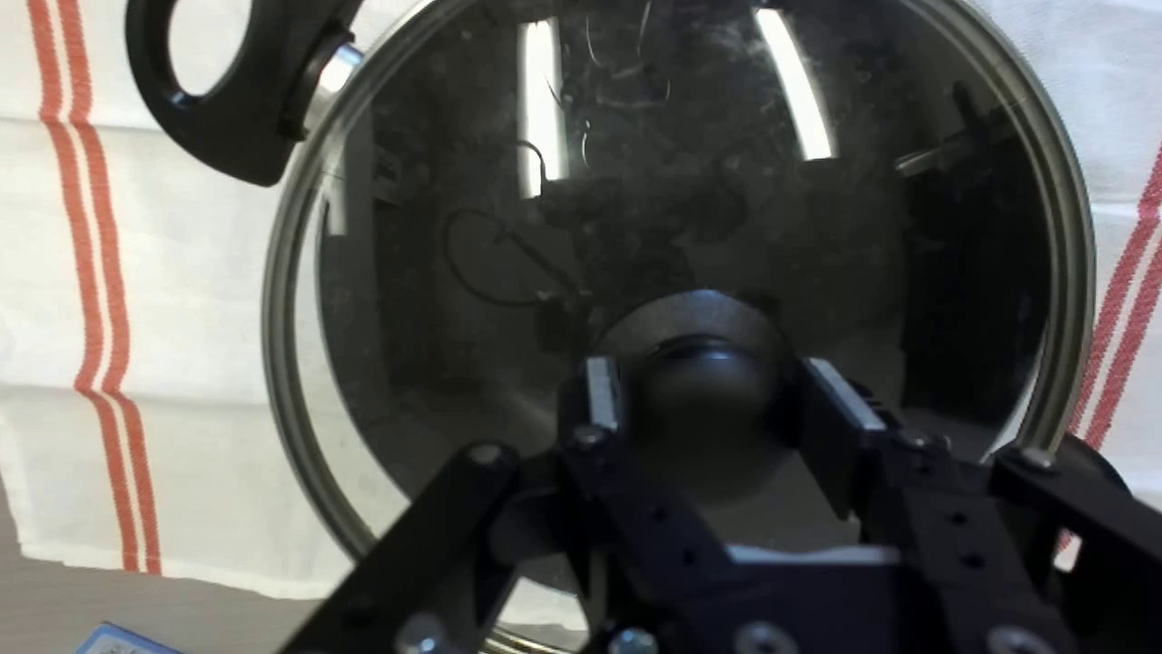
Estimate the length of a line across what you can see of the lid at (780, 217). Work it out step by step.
True size: about 24.5 cm
Opposite edges: (267, 297), (1076, 172)
Apparent size = sqrt((1076 - 267)^2 + (297 - 172)^2) = 819 px
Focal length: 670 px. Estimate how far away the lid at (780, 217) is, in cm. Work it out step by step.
Depth = focal length * true size / apparent size = 670 * 24.5 / 819 = 20.0 cm
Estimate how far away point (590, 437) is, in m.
0.126
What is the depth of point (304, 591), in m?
0.442
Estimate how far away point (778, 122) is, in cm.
19.2
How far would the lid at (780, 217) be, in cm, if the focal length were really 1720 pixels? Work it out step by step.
Depth = focal length * true size / apparent size = 1720 * 24.5 / 819 = 51.5 cm
